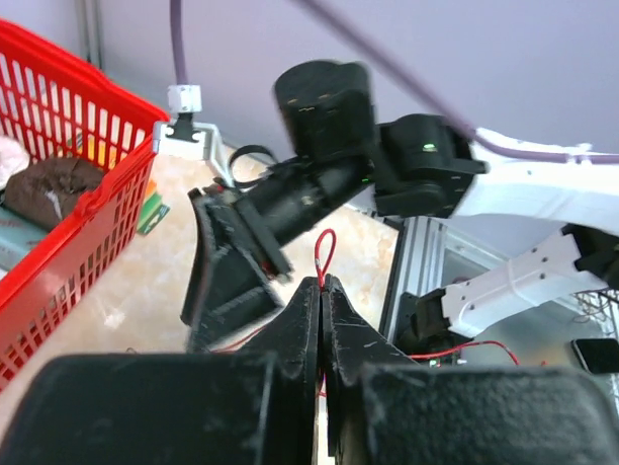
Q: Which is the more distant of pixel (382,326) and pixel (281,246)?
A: Probably pixel (382,326).
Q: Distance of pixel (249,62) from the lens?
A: Around 0.718 m.
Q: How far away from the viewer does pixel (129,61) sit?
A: The depth is 0.791 m.
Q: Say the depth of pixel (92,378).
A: Maybe 0.033 m.
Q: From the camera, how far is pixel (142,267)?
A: Depth: 0.596 m.
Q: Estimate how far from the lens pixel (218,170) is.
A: Close to 0.304 m.
